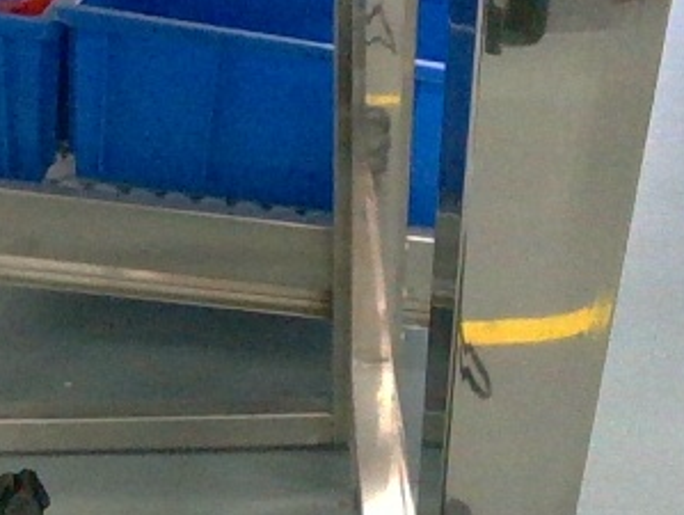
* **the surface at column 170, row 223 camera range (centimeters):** 87.5
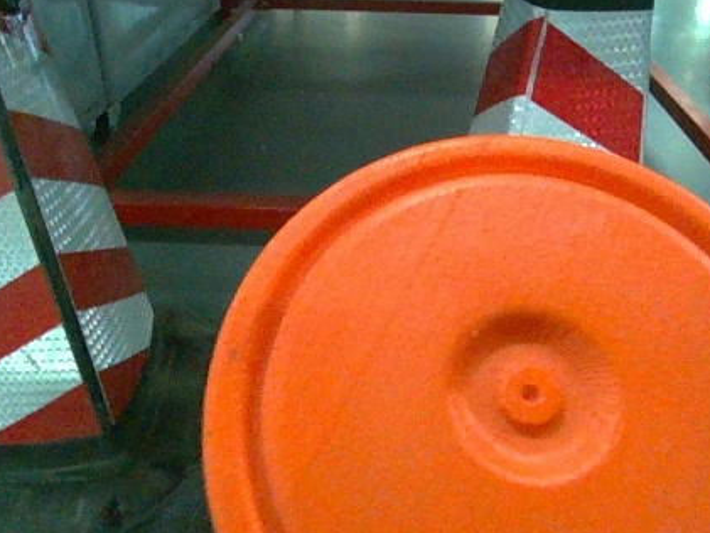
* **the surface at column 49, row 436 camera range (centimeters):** 69.2
